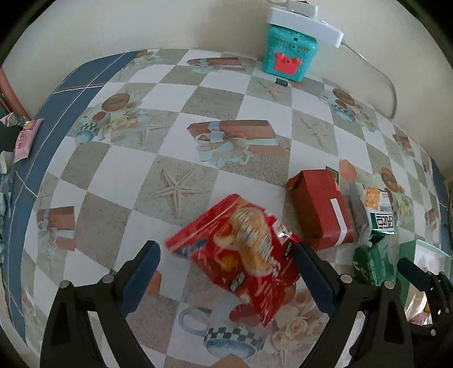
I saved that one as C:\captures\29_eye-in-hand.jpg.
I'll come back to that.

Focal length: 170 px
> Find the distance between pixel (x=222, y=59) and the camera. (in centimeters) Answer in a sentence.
The estimated depth of pixel (x=222, y=59) from the camera is 25 centimeters.
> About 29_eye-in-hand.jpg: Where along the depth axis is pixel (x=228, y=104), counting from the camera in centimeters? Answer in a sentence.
Pixel (x=228, y=104) lies at roughly 20 centimeters from the camera.
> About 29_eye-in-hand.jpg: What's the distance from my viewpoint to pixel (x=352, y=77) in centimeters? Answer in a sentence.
The camera is separated from pixel (x=352, y=77) by 22 centimeters.
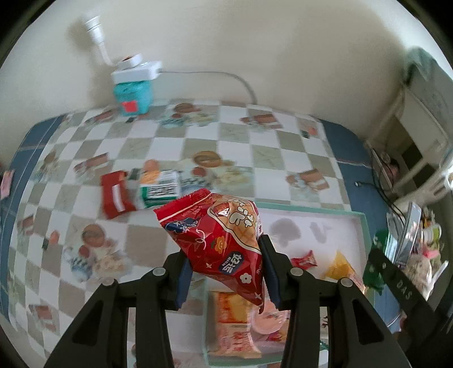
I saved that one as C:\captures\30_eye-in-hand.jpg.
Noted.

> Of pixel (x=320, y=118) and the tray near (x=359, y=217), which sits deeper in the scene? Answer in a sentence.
When pixel (x=320, y=118) and the tray near (x=359, y=217) are compared by camera distance, the farther is pixel (x=320, y=118).
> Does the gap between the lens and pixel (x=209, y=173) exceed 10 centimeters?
yep
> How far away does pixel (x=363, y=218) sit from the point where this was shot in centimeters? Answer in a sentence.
Measured from the camera, pixel (x=363, y=218) is 26 centimeters away.
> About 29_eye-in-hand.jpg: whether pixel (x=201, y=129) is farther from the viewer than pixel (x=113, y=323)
yep
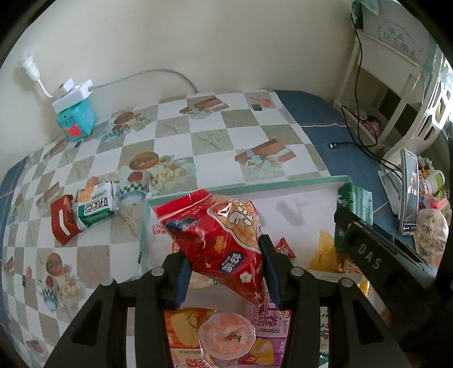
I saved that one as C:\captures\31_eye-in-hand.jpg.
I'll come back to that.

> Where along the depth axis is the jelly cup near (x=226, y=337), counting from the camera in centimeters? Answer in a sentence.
The estimated depth of the jelly cup near (x=226, y=337) from the camera is 11 centimeters.
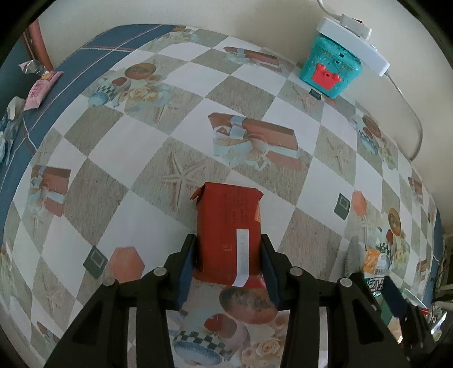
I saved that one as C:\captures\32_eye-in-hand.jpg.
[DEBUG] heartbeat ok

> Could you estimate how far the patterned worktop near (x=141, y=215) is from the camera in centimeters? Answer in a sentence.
The distance between the camera and the patterned worktop near (x=141, y=215) comes out to 13 centimeters.
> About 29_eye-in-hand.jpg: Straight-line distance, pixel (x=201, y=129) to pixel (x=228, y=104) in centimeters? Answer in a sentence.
Taking depth into account, pixel (x=201, y=129) and pixel (x=228, y=104) are 5 centimeters apart.
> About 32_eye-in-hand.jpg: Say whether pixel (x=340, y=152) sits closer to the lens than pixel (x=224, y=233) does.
nope
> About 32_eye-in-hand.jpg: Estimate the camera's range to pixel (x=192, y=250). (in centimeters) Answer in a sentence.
Looking through the camera, pixel (x=192, y=250) is about 10 centimeters away.
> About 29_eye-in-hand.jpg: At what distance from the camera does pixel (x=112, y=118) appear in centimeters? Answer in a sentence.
Pixel (x=112, y=118) has a depth from the camera of 18 centimeters.
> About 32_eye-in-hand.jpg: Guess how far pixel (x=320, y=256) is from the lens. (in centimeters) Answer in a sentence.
Along the camera's viewing axis, pixel (x=320, y=256) is 14 centimeters out.
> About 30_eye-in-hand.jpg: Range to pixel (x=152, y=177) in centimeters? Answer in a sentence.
Pixel (x=152, y=177) is at a depth of 25 centimeters.
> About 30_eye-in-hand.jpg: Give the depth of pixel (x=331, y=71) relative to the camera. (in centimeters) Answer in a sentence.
In camera coordinates, pixel (x=331, y=71) has a depth of 31 centimeters.
